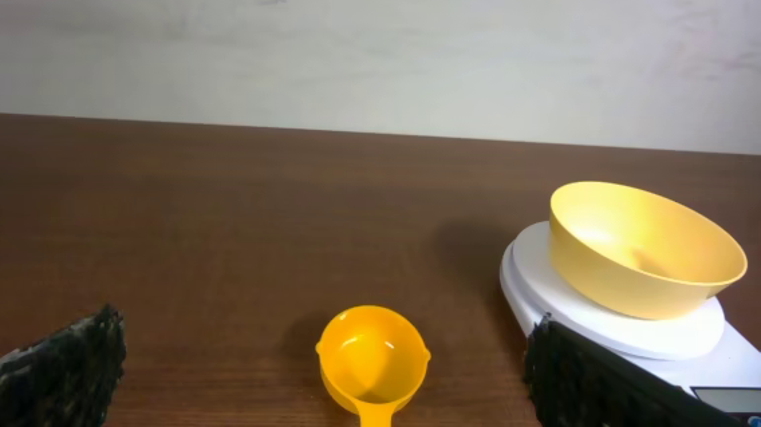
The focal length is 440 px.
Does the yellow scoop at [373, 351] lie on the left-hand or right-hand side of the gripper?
Looks like right.
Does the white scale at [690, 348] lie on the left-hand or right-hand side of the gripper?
Looks like right.
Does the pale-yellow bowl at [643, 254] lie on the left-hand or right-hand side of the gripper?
Looks like right.
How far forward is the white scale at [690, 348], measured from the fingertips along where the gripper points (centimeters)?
13.4 centimeters forward.
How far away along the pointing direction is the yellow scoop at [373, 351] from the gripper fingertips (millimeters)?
About 136 millimeters.
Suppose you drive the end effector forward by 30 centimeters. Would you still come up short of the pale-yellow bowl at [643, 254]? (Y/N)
N
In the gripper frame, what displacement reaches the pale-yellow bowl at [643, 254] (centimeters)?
Shift 24.5 centimeters right, 12.5 centimeters down and 21.1 centimeters forward.
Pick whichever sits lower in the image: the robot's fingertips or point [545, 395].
Point [545, 395] is lower in the image.
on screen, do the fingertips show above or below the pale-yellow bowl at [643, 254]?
In the image, the fingertips are below the pale-yellow bowl at [643, 254].
